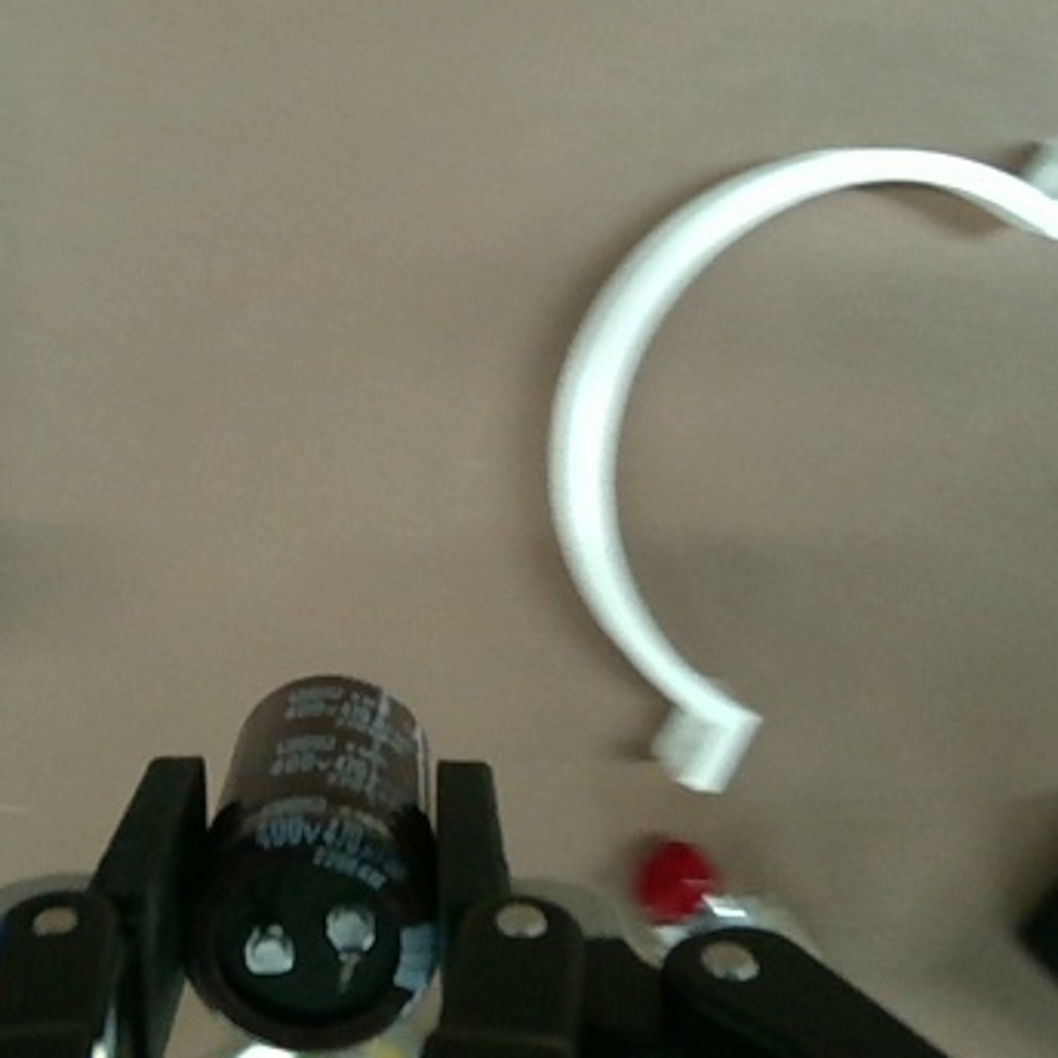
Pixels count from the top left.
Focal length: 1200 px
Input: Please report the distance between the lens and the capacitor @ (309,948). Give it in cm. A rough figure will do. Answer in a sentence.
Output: The estimated depth of the capacitor @ (309,948) from the camera is 14 cm.
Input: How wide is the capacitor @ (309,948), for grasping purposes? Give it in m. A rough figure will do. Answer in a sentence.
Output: The real width of the capacitor @ (309,948) is roughly 0.03 m.
